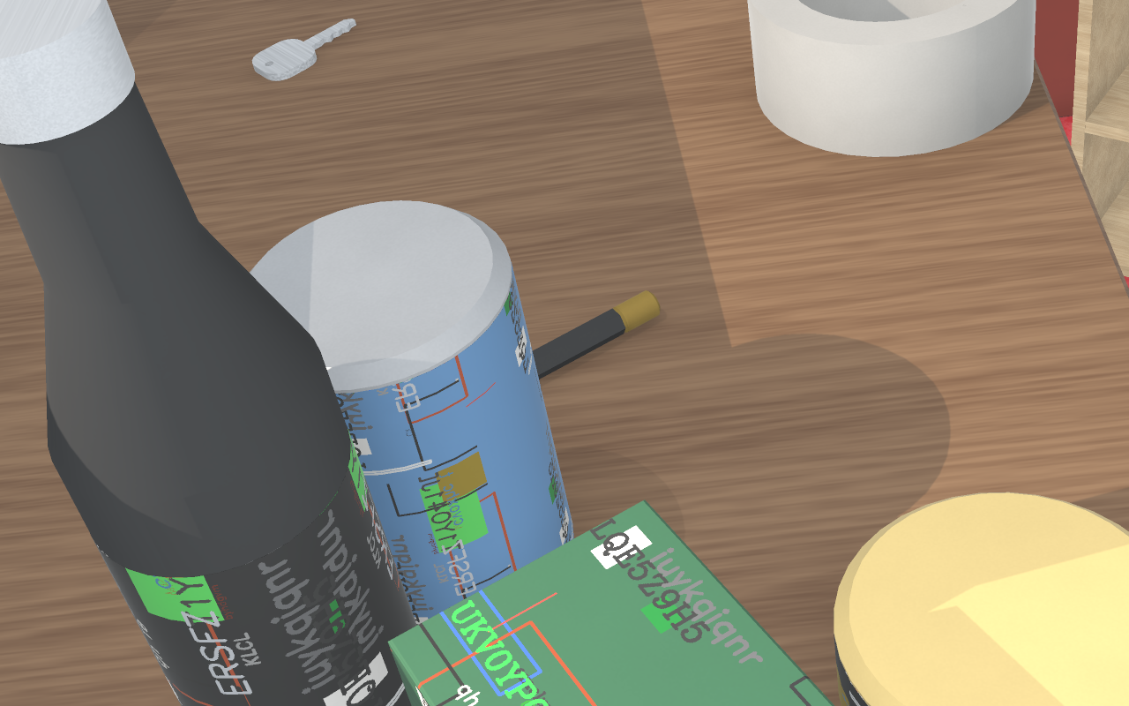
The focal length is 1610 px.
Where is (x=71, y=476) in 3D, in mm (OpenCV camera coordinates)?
(-100, 25, 326)

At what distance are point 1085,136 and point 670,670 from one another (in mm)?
1607

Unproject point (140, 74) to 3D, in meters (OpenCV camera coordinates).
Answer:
(-0.194, -0.127, 0.735)

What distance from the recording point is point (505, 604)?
338 millimetres

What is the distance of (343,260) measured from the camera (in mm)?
417

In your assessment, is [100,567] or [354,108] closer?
[100,567]

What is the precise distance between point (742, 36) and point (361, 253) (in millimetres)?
307

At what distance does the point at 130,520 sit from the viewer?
32.5cm

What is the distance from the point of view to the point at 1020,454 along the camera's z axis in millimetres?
477

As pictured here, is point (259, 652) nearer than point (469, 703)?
No

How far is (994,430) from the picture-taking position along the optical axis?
1.594ft

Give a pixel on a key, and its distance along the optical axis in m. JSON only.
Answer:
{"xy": [295, 53], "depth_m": 0.719}

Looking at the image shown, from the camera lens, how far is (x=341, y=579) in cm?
35.5

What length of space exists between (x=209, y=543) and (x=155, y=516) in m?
0.01

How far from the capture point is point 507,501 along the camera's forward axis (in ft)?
1.40

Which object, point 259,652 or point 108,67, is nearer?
point 108,67

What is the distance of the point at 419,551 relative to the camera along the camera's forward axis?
1.387ft

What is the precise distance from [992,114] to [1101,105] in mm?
1295
